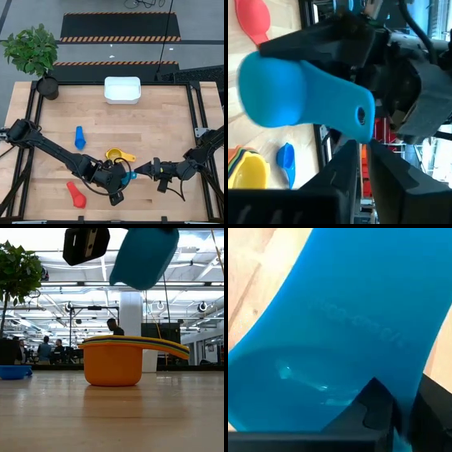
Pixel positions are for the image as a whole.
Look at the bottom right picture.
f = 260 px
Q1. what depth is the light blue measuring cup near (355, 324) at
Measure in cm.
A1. Roughly 8.8 cm

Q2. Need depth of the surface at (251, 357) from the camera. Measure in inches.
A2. Roughly 4.1 in

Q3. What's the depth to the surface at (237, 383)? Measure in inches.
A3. Roughly 4.3 in

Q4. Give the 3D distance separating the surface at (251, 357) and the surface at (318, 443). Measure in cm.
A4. Roughly 7.6 cm

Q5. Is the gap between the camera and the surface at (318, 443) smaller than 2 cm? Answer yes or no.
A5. No

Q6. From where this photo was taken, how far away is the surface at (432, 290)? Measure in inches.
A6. Roughly 3.1 in

